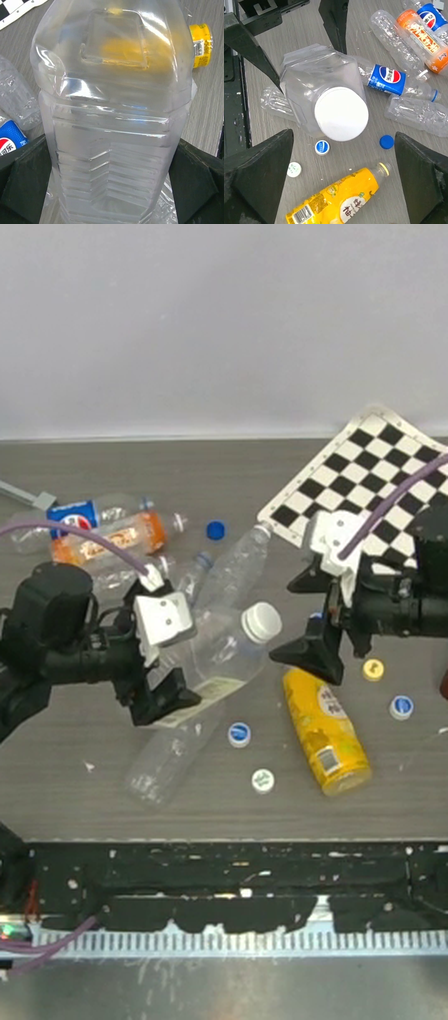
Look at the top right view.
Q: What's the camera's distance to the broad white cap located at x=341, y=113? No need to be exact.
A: 0.15 m
